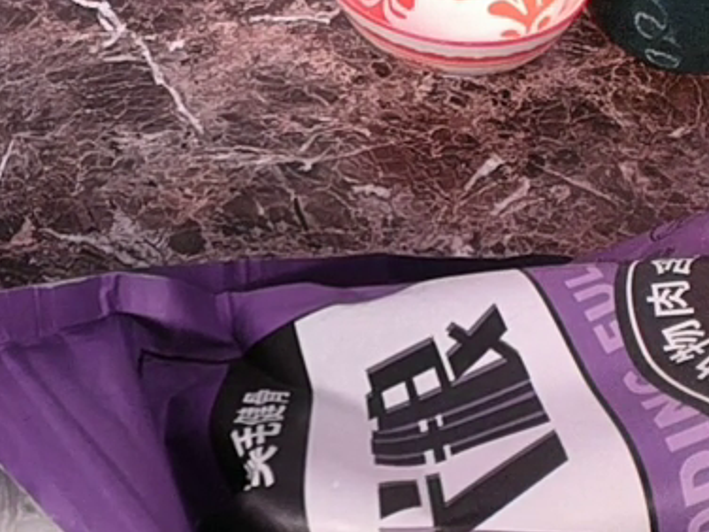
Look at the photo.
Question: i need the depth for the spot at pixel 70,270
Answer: 10.5 in.

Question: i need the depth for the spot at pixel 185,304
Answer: 4.8 in.

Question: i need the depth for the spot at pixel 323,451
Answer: 3.7 in.

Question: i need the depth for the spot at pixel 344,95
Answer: 11.5 in.

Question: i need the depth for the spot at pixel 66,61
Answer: 12.7 in.

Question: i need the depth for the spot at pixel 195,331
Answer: 4.7 in.

